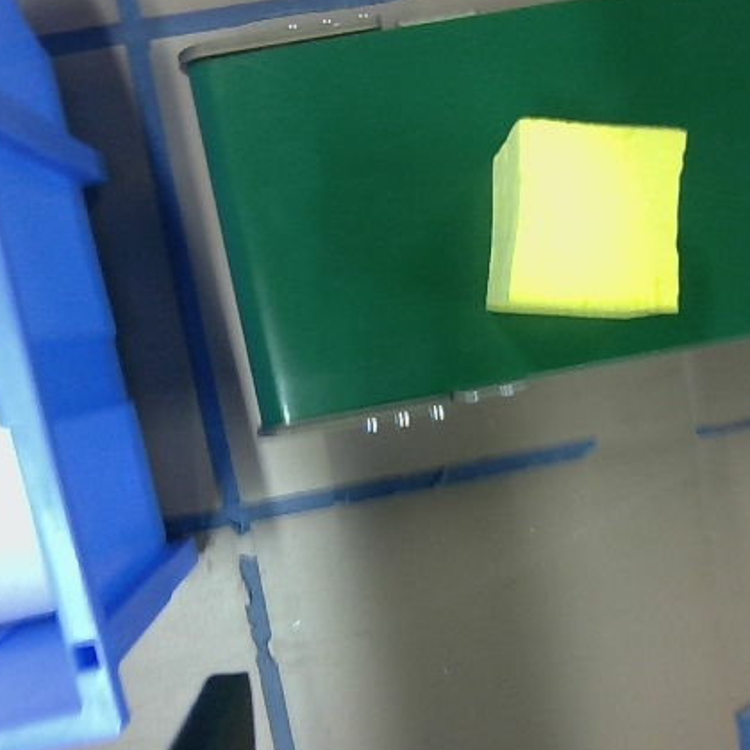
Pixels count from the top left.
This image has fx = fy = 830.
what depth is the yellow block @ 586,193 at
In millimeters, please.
300
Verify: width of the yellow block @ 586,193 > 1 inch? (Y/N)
Y
